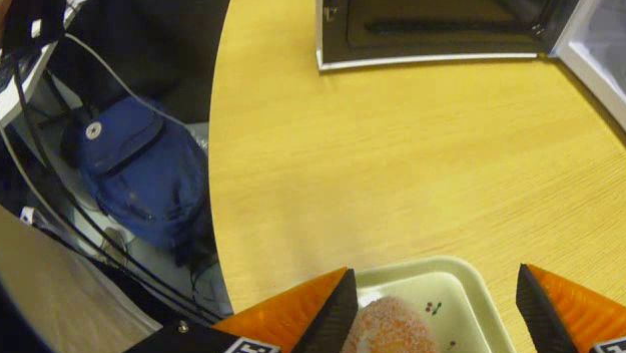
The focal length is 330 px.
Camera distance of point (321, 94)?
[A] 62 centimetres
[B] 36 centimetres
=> B
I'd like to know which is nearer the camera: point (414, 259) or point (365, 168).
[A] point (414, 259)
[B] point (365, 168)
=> A
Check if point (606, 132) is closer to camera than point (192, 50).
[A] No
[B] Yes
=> B
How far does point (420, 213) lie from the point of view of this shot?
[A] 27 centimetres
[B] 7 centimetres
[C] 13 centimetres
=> A
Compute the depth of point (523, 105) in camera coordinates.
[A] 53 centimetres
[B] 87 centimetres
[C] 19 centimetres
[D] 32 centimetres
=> D
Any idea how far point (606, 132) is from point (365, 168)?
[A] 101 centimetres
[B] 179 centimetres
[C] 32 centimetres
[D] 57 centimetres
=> C
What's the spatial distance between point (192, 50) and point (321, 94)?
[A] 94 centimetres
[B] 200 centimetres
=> A
